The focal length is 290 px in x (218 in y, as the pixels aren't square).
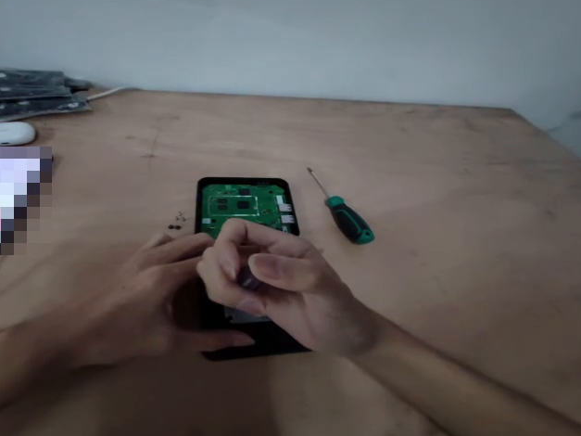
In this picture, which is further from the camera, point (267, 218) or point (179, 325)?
point (267, 218)

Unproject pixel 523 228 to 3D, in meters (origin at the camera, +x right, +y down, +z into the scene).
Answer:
(0.300, 0.015, 0.433)

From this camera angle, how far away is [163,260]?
21.5 centimetres

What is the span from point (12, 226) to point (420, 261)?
1.559ft

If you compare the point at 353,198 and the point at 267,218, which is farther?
the point at 353,198

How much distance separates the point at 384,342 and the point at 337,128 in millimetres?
413

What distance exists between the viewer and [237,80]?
462 millimetres

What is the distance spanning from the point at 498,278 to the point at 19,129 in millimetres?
614

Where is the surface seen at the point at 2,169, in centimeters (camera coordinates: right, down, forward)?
(-32.4, -7.0, 28.0)

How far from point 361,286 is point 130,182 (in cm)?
30.0

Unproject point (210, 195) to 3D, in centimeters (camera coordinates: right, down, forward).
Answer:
(-9.5, -3.5, 33.0)

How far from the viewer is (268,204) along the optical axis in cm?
34.2

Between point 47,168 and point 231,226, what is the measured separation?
0.994ft

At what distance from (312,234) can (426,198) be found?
193 mm

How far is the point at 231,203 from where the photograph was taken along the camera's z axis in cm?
33.2

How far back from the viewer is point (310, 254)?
0.201 m

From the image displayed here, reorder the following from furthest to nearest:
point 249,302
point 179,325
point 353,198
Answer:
point 353,198 > point 179,325 > point 249,302

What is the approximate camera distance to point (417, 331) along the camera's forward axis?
30.7 cm

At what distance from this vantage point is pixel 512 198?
1.547 feet

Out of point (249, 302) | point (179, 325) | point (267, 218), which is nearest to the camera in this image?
point (249, 302)

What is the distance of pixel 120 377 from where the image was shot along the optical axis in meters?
0.219

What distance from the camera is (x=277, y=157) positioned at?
0.406m
